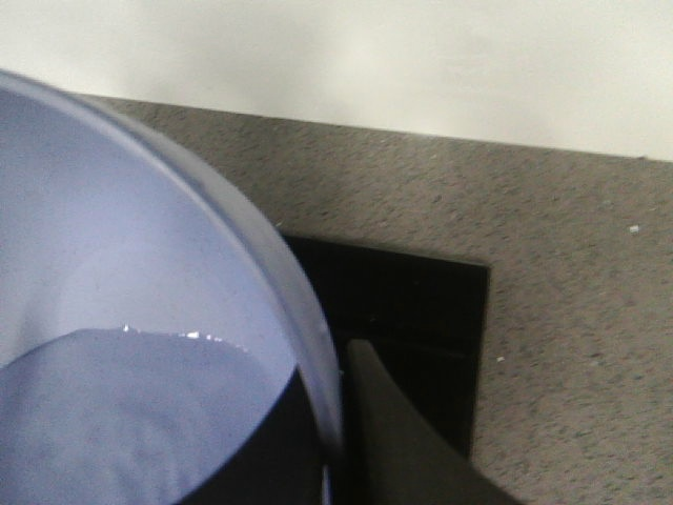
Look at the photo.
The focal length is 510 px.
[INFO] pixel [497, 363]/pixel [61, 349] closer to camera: pixel [61, 349]
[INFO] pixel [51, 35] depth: 41 cm
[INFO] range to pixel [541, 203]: 39 cm
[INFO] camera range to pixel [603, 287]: 35 cm
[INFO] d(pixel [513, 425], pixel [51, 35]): 44 cm
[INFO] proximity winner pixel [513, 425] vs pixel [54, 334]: pixel [54, 334]
